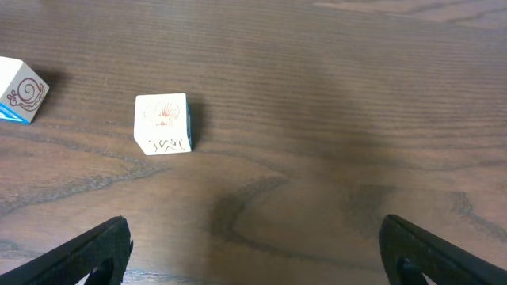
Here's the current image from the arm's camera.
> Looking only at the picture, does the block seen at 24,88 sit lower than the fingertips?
no
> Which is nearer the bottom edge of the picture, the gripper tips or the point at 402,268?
the point at 402,268
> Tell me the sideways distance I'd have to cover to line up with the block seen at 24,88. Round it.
left: 14 centimeters
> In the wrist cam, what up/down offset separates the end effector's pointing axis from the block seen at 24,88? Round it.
up: 4 centimeters
